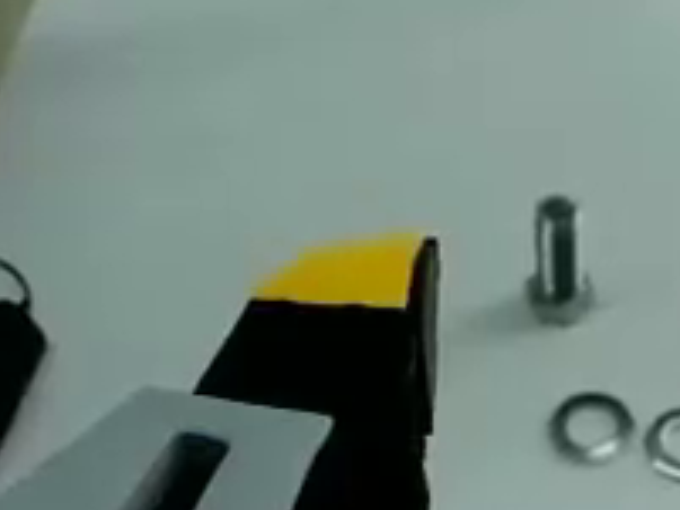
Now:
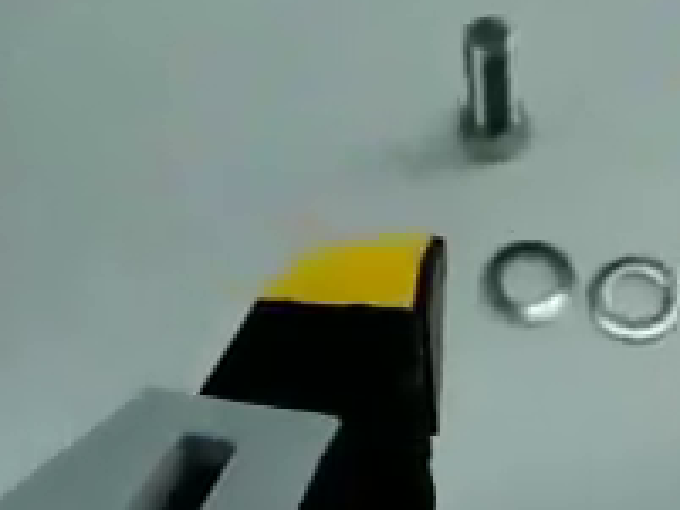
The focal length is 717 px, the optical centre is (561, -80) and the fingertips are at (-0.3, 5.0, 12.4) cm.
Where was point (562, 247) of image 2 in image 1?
[622, 398]
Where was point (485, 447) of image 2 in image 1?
out of view
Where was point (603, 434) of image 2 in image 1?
out of view
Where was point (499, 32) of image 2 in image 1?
[566, 209]
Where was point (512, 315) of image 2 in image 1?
[575, 457]
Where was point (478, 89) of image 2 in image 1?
[547, 260]
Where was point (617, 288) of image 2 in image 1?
[673, 435]
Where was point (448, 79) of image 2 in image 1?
[520, 253]
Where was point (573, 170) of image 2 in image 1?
[634, 331]
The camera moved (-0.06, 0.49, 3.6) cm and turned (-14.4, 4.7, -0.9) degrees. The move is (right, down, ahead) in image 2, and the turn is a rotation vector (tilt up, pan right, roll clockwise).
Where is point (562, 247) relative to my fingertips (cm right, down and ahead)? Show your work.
In image 1: (622, 398)
Lens distortion: too large to triangulate
Estimated depth ≈ 26.6 cm
Right of the camera ≈ 0.0 cm
Down from the camera ≈ 13.1 cm
Offset = (right, down, depth) - fingertips = (0.0, 13.1, 26.6) - (-0.3, 5.0, 12.4) = (0.3, 8.1, 14.2) cm
If I closed now, would that point be between the fingertips? no
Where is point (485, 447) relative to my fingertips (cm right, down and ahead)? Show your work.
In image 1: out of view, so can't triangulate
Estimated depth ≈ 19.9 cm
Right of the camera ≈ -2.7 cm
Down from the camera ≈ 18.4 cm
Offset = (right, down, depth) - fingertips = (-2.7, 18.4, 19.9) - (-0.3, 5.0, 12.4) = (-2.4, 13.4, 7.5) cm
If I closed now, would that point be between the fingertips? no
